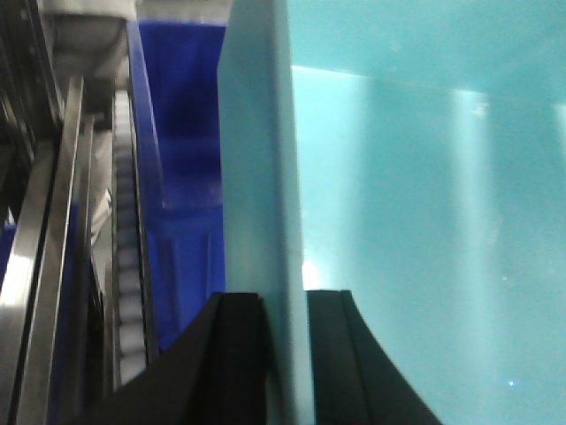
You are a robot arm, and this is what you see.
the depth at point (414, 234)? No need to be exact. 0.22 m
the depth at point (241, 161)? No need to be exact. 0.16 m
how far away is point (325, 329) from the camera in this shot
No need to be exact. 0.09 m
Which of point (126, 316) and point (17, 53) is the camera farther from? point (17, 53)
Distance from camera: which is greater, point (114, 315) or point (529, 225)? point (114, 315)
